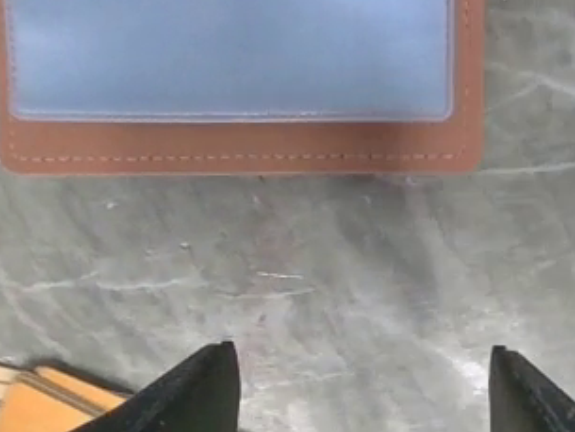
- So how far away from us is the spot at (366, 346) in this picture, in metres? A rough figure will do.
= 0.20
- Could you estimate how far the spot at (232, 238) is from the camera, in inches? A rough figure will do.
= 8
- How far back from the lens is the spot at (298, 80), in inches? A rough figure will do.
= 7
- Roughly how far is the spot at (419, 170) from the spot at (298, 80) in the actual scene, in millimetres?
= 34
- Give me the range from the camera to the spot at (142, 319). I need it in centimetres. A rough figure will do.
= 21
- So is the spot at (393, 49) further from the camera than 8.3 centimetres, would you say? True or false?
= True
